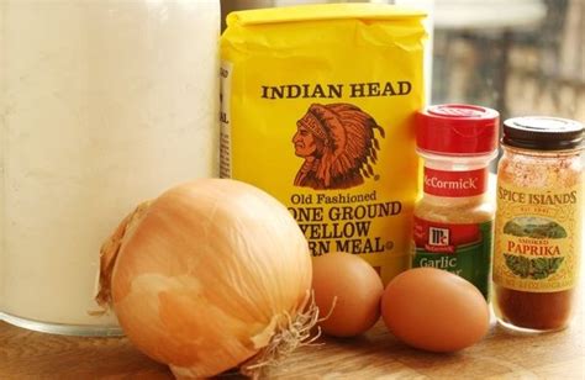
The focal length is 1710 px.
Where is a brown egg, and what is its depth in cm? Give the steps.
Position in the image: (435, 310)
Edge pixels: (383, 297), (489, 323)
Size in pixels = √((489 - 383)² + (323 - 297)²) = 109 px
True size ≈ 5.6 cm
Distance = focal length · true size / size in pixels = 1710 · 5.6 / 109 = 87.9 cm
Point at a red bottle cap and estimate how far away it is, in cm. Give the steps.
Position in the image: (457, 130)
Edge pixels: (416, 128), (497, 130)
Size in pixels = √((497 - 416)² + (130 - 128)²) = 81 px
True size ≈ 4.4 cm
Distance = focal length · true size / size in pixels = 1710 · 4.4 / 81 = 92.9 cm
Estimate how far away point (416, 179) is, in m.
0.98
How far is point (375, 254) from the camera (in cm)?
97.1
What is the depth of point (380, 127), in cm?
95.5
